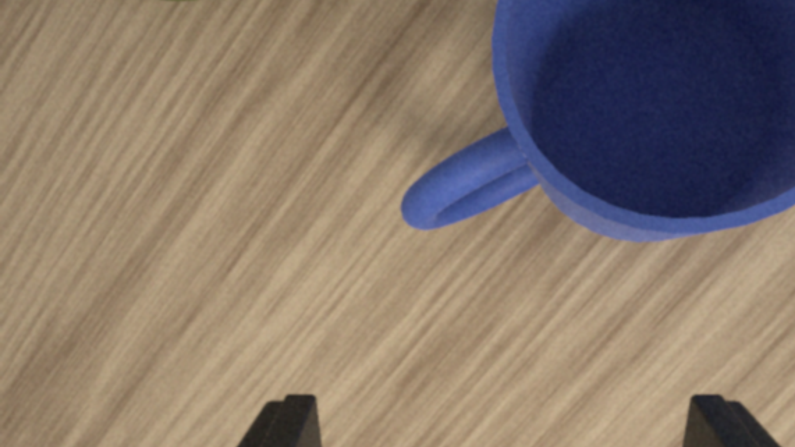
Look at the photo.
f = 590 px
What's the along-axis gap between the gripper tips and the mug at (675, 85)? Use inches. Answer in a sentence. Depth-wise, along the approach, the mug at (675, 85) lies in front of the fingers by 4.5 in.
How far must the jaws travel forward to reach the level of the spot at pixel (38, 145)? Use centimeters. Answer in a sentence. Measured along the approach axis, the fingertips are short of the spot at pixel (38, 145) by 16.0 cm.
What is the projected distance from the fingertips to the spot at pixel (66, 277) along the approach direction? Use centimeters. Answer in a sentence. Measured along the approach axis, the fingertips are short of the spot at pixel (66, 277) by 13.9 cm.
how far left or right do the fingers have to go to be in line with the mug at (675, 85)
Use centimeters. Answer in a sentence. The horizontal offset in the image from the tool tip to the mug at (675, 85) is 6.0 cm right.
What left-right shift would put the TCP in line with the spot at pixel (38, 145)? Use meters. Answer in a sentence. The left/right displacement of the spot at pixel (38, 145) relative to the tool tip is 0.181 m left.
